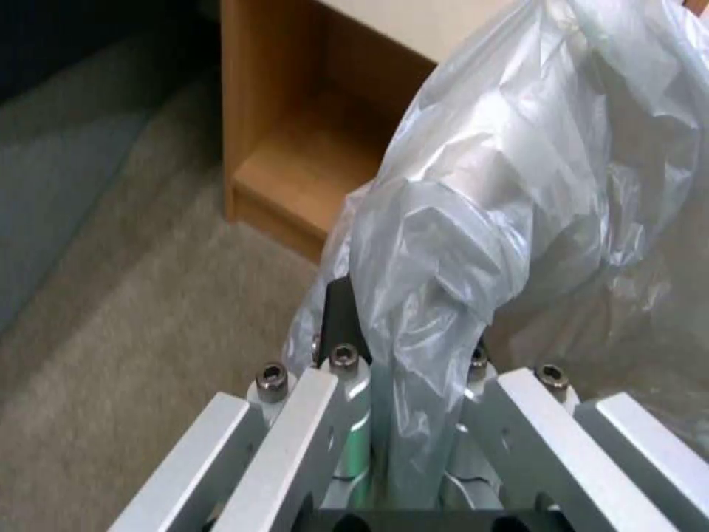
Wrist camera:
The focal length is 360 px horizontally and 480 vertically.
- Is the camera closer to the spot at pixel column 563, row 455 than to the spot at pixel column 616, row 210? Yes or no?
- yes
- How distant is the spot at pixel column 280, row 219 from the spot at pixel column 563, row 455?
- approx. 47.2 cm
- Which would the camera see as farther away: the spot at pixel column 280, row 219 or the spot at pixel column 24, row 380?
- the spot at pixel column 280, row 219
